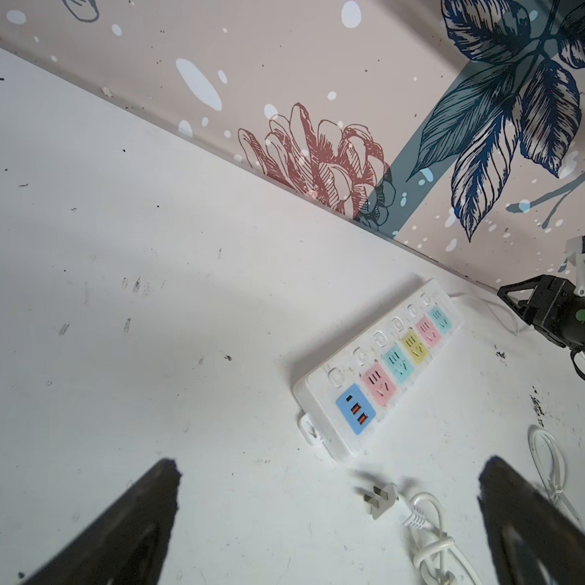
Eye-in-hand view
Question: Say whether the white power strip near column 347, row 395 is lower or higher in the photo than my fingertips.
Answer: In the photo, the white power strip near column 347, row 395 appears higher than the fingertips.

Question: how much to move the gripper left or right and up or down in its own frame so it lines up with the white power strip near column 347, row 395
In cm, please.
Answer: It's 2.2cm right and 13.7cm down.

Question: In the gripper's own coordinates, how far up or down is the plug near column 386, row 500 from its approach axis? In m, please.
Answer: You'd move 0.189m down.

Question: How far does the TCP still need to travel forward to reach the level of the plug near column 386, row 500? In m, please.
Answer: Still 0.110m.

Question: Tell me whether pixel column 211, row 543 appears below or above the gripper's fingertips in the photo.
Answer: In the photo, pixel column 211, row 543 is below the gripper's fingertips.

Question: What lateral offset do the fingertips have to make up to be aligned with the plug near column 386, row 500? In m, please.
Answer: My estimate is 0.052m right.

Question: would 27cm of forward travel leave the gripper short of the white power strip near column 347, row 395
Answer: No.

